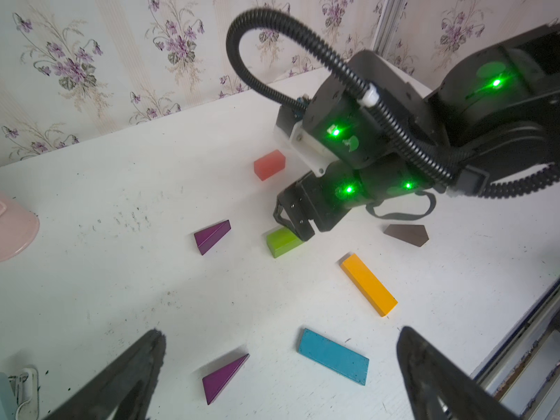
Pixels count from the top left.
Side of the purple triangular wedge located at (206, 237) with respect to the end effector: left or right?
left
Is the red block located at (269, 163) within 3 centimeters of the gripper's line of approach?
no
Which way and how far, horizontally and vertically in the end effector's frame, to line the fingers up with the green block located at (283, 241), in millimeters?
right: 4 millimeters and down: 129 millimeters
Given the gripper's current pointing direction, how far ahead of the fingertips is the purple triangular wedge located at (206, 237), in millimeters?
around 250 millimeters
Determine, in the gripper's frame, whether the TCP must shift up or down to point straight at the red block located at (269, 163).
down
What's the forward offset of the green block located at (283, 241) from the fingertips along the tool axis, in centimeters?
around 25.1 centimeters
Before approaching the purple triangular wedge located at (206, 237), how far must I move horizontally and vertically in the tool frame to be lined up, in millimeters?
left: 117 millimeters and down: 120 millimeters
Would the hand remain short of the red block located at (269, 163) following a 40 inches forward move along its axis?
no
